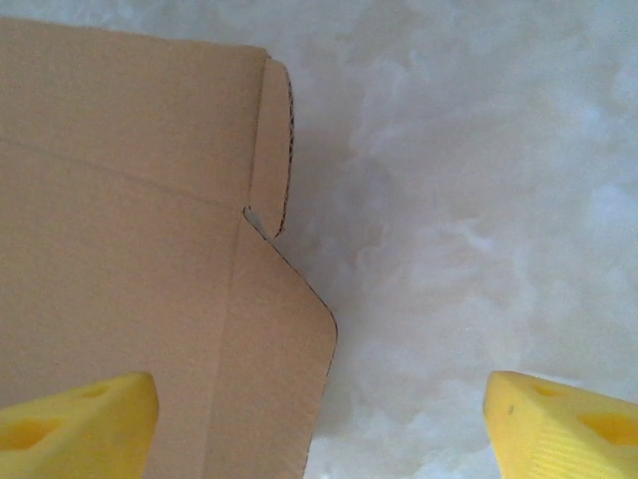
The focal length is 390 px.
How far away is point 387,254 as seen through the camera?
0.18 metres

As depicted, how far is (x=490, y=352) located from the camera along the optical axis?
163 mm

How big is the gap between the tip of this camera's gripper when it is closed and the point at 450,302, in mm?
94

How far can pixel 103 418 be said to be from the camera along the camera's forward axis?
7.2 centimetres

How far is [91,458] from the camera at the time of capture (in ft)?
0.22

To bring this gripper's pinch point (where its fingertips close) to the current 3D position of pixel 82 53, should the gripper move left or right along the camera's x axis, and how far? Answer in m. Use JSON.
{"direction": "left", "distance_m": 0.087}

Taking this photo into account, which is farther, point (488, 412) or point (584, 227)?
point (584, 227)

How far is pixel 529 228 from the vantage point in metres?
0.16

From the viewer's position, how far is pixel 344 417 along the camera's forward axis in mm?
185

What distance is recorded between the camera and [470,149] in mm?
166

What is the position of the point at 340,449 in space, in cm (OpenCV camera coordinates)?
(1.0, 9.8, 18.5)

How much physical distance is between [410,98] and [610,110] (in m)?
0.08

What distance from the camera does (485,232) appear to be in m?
0.16

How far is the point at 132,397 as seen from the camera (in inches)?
3.23

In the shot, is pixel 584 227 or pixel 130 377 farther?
pixel 584 227

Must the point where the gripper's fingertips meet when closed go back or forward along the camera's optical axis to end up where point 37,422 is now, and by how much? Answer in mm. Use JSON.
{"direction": "back", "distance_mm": 23}

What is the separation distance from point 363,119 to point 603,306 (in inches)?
4.93

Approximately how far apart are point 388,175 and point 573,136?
0.07 meters

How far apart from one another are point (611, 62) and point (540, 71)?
0.02 metres

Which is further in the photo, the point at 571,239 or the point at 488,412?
the point at 571,239

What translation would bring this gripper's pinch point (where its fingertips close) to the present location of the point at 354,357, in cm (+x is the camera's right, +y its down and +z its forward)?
(1.6, 1.8, 9.0)

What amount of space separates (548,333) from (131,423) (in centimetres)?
15.1

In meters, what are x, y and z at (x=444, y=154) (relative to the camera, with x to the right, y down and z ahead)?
(0.054, -0.039, 0.170)

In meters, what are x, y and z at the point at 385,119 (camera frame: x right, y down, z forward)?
(0.030, -0.057, 0.178)
